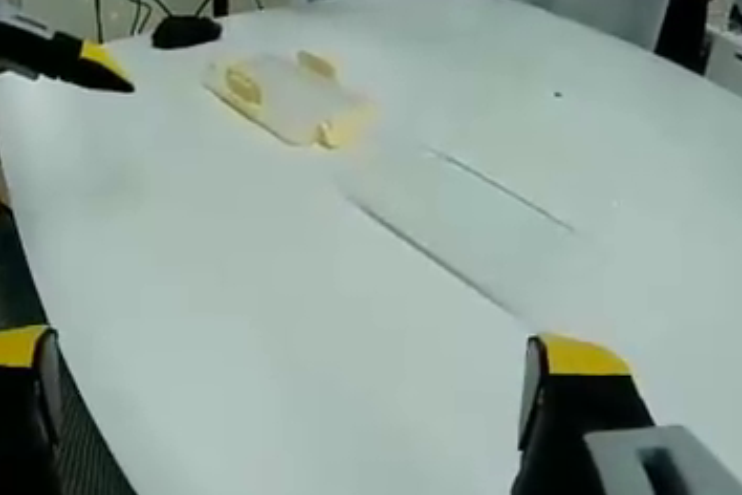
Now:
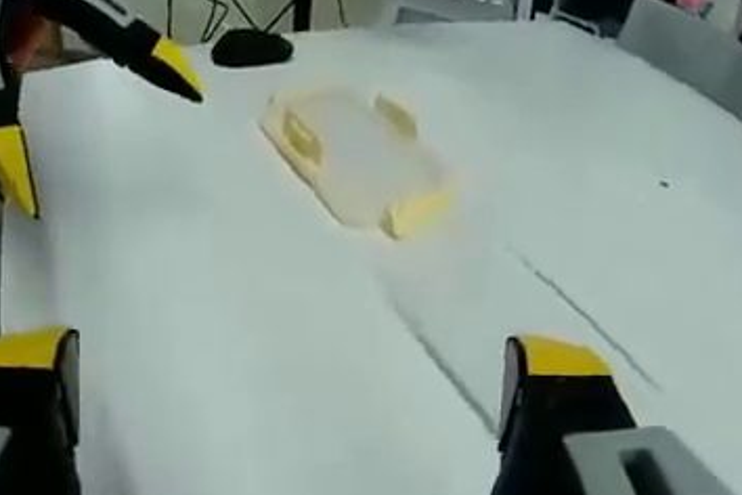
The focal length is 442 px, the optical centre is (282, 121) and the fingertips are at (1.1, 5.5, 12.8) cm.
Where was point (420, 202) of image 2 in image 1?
[346, 120]
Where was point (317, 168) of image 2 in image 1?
[259, 107]
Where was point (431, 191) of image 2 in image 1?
[353, 112]
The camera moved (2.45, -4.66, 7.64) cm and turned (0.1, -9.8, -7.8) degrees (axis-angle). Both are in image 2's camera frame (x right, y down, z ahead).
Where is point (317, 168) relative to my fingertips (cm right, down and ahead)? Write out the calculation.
Match in image 1: (259, 107)
Lens distortion: small
Corrected for the turn = (259, 107) rotated by (-0.1, 9.8, 7.8) degrees = (337, 110)
Shift in y = 110 - 168 = -58 px
Pixels from centre = 110 - 121 = -11 px
Depth = (focal length * move down - pixels from centre * move ahead) / shift = (442 * (-4.66) - (-11) * 7.64) / (-58) = (-2059.72 - (-84.04)) / (-58) = -1975.68 / (-58) = 34.1 cm
Right of the camera = (x - centre x) * depth / focal length = (317 - 282) * 34.1 / 442 = 2.7 cm
Down from the camera = (y - centre y) * depth / focal length = (168 - 121) * 34.1 / 442 = 3.6 cm
From the fingertips = (right, down, depth) - fingertips = (2.7, 3.6, 34.1) - (1.1, 5.5, 12.8) = (1.6, -1.9, 21.3) cm
Between the fingers? no
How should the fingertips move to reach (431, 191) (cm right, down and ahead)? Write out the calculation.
Match in image 1: (353, 112)
Lens distortion: small
Corrected for the turn = (353, 112) rotated by (-0.1, 9.8, 7.8) degrees = (434, 128)
Shift in y = 128 - 191 = -63 px
Pixels from centre = 128 - 121 = 7 px
Depth = (focal length * move down - pixels from centre * move ahead) / shift = (442 * (-4.66) - 7 * 7.64) / (-63) = (-2059.72 - 53.48) / (-63) = -2113.2 / (-63) = 33.5 cm
Right of the camera ~ 11.8 cm
Down from the camera ~ 5.6 cm
From the fingertips = (right, down, depth) - fingertips = (11.8, 5.6, 33.5) - (1.1, 5.5, 12.8) = (10.7, 0.1, 20.7) cm
Between the fingers? no
